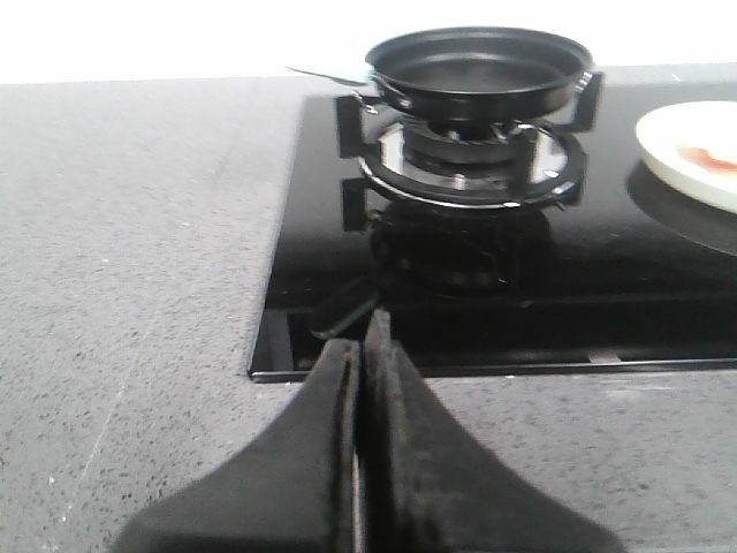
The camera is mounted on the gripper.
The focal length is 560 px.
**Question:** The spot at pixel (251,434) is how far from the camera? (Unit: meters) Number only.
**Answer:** 0.249

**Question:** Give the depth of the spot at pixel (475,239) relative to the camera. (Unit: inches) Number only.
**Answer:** 14.6

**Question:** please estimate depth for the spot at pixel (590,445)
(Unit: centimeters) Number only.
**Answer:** 24.1

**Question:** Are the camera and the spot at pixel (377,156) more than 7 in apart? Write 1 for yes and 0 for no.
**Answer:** 1

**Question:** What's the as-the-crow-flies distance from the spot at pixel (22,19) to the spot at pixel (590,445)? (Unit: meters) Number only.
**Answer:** 0.726

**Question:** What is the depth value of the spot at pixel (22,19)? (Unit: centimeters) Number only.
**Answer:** 64.9

